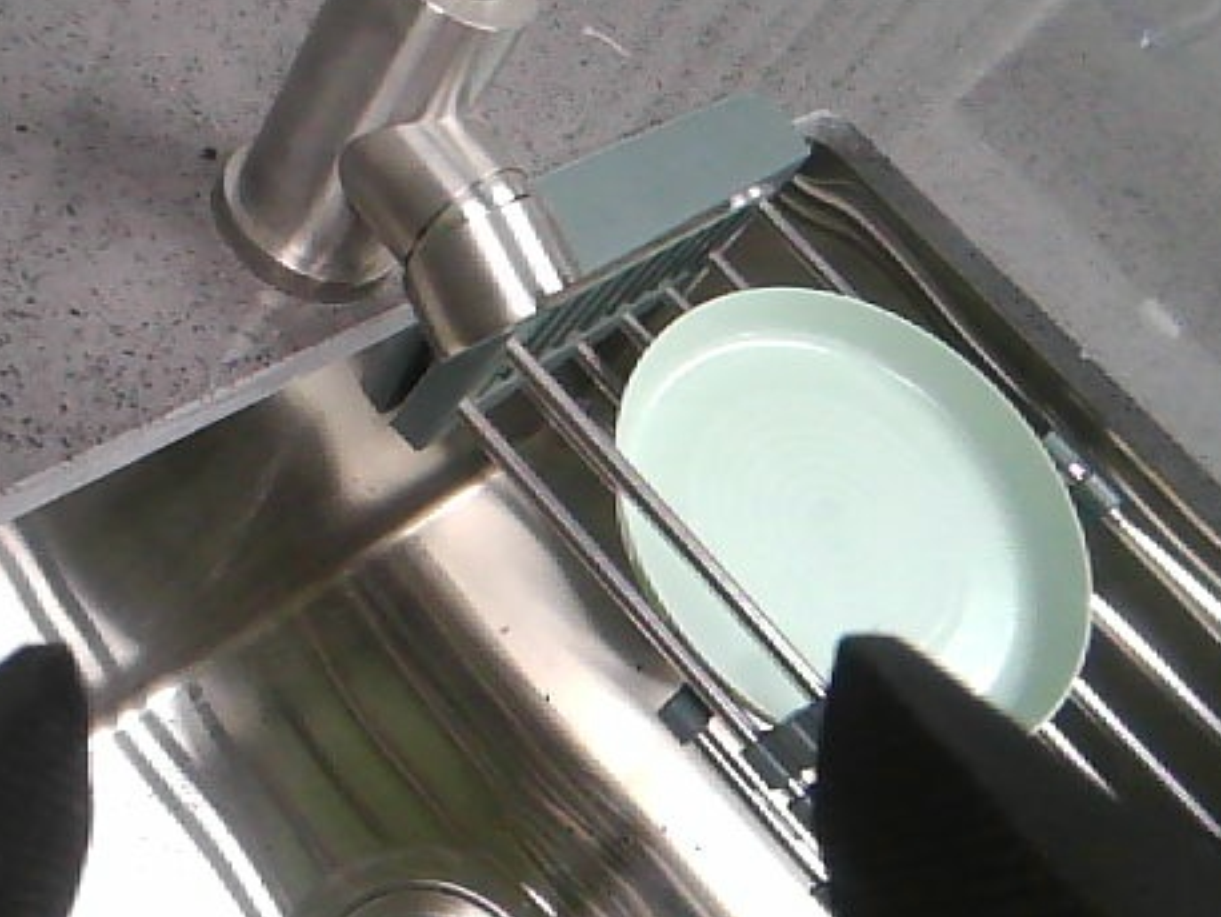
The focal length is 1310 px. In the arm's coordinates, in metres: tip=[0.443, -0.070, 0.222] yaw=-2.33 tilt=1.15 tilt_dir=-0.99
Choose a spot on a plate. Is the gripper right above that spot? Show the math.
Plate: pixel (851, 467)
Going straight down, the gripper lands: below the image
Offset right in the image ≈ 0.263 m
Offset up in the image ≈ 0.248 m
Image right, in the arm's axes = (cos(yaw), sin(yaw)) = (cos(-2.33), sin(-2.33)) = (-0.688, -0.725)
Image up, in the arm's axes = (-sin(yaw), cos(yaw)) = (0.725, -0.688)
Move = offset right · image right + offset up · image up = 0.263 · (-0.688, -0.725) + 0.248 · (0.725, -0.688) = (-0.001, -0.361) m
Goal = tip + move = (0.443, -0.070) + (-0.001, -0.361) = (0.442, -0.431) m
Distance to move = √((-0.001)² + (-0.361)²) = 0.361 m
Lined up (within 0.02 m)? 0.361 ≥ 0.02, so no
